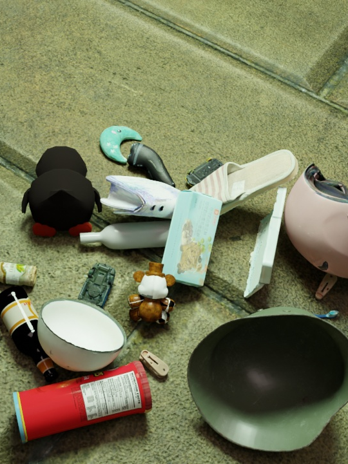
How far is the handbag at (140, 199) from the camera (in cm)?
117.4
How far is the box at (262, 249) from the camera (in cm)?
114.9
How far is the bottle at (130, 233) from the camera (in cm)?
118.3
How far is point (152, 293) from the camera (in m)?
1.045
